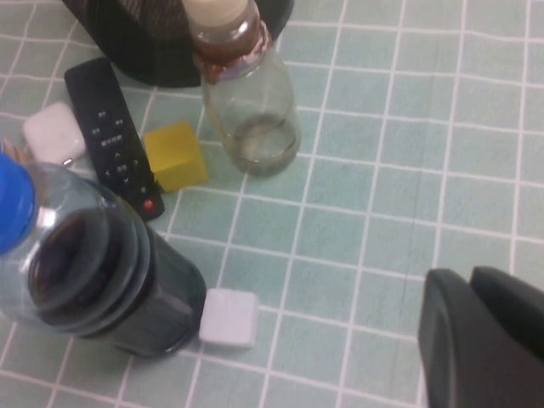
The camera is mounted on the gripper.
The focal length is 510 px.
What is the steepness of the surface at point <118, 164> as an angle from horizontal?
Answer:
3 degrees
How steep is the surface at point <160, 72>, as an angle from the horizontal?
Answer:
71 degrees
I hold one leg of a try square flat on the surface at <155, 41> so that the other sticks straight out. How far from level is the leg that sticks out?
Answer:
52 degrees
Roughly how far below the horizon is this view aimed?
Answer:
67 degrees
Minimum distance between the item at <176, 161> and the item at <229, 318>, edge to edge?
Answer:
9.3 cm
